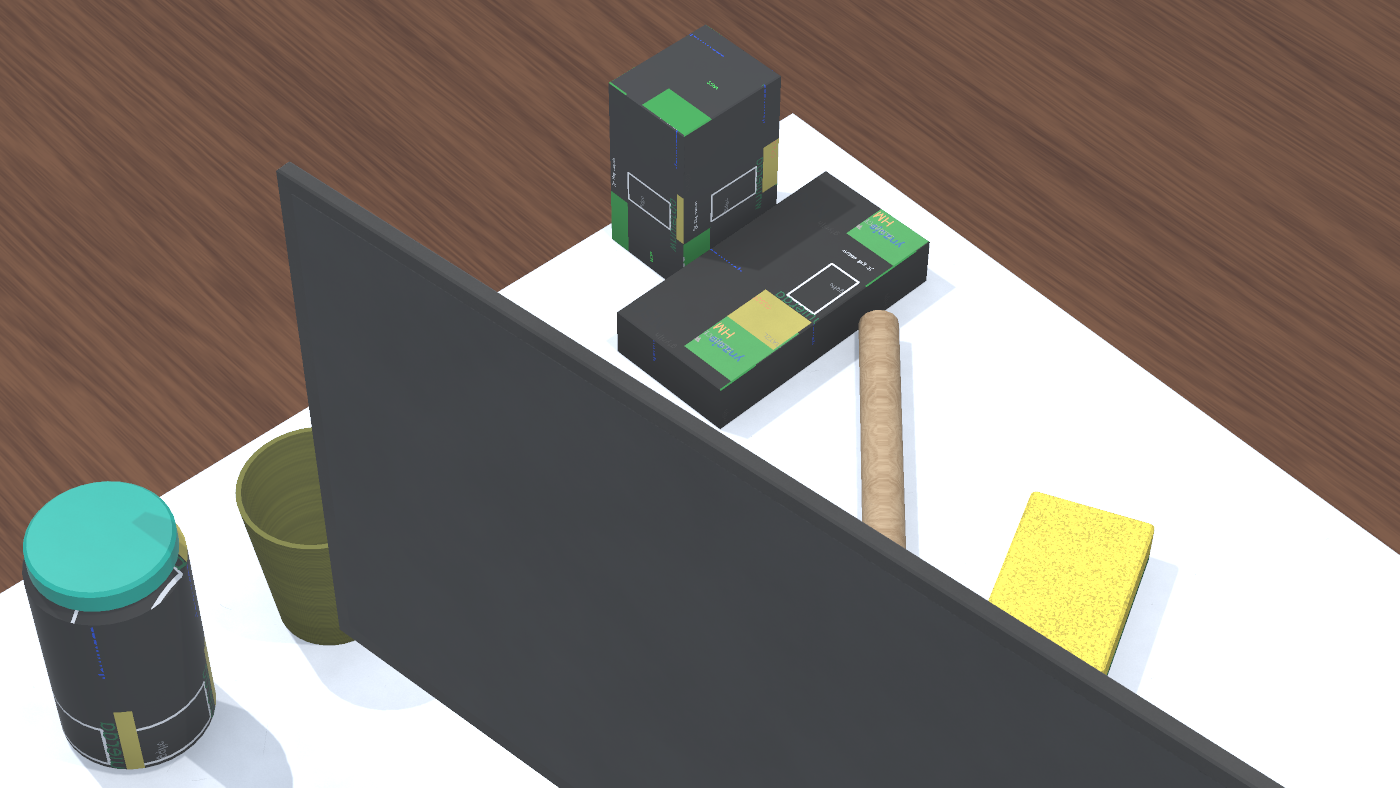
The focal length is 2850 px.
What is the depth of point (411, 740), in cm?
155.5
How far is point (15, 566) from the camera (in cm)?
259.1
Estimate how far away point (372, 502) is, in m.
1.35
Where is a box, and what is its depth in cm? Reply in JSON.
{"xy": [771, 298], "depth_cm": 173.8}
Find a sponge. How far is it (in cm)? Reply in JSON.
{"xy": [1074, 575], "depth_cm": 159.9}
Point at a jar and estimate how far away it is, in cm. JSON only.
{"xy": [119, 624], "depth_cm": 144.5}
